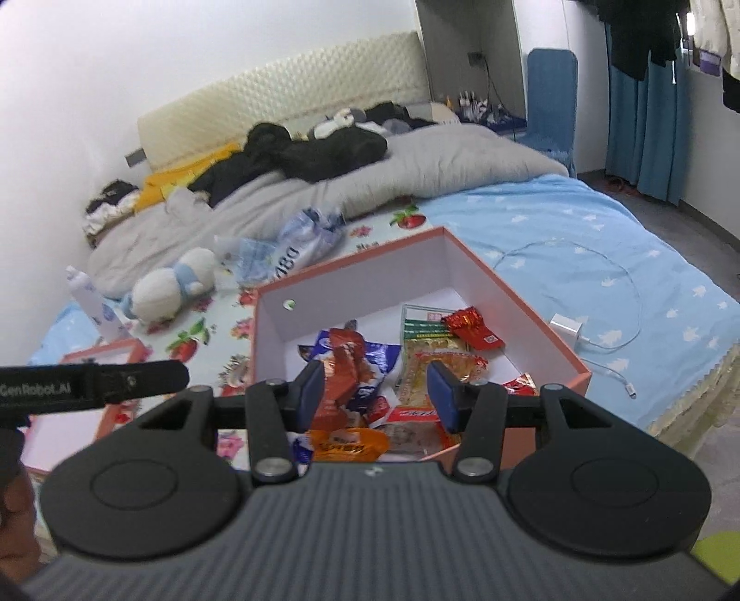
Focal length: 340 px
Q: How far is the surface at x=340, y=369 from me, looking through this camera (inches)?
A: Estimated at 15.0 in.
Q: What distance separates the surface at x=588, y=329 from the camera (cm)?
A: 42.9 cm or so.
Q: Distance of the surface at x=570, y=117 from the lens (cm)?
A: The depth is 131.2 cm.
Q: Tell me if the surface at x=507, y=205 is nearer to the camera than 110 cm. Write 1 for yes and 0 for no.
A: 1
